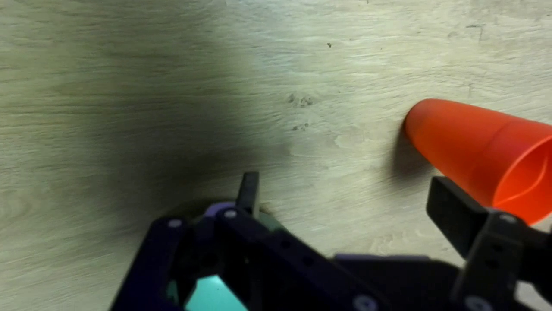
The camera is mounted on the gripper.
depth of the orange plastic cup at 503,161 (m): 0.223
